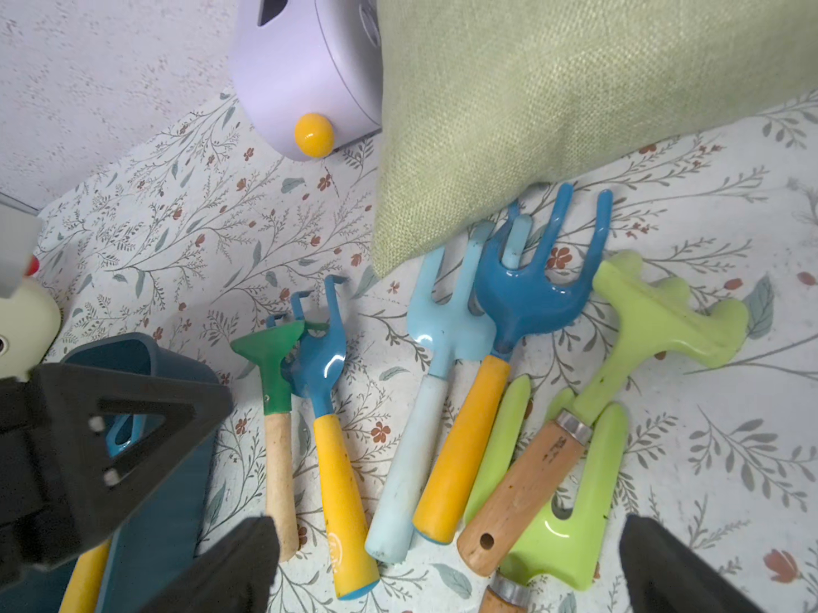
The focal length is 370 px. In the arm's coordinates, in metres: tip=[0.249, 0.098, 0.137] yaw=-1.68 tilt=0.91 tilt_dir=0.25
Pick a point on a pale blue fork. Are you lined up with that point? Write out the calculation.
Pale blue fork: pixel (440, 329)
Where the gripper would land, going straight down: (537, 514)
Offset right in the image ≈ -0.057 m
Offset up in the image ≈ 0.102 m
Image right, in the arm's axes = (cos(yaw), sin(yaw)) = (cos(-1.68), sin(-1.68)) = (-0.109, -0.994)
Image up, in the arm's axes = (-sin(yaw), cos(yaw)) = (0.994, -0.109)
Move = offset right × image right + offset up × image up = -0.057 × (-0.109, -0.994) + 0.102 × (0.994, -0.109) = (0.108, 0.046) m
New position = tip + move = (0.249, 0.098) + (0.108, 0.046) = (0.357, 0.144) m
Length of the move = √(0.108² + 0.046²) = 0.117 m
Lined up (within 0.02 m)? 0.117 ≥ 0.02, so no
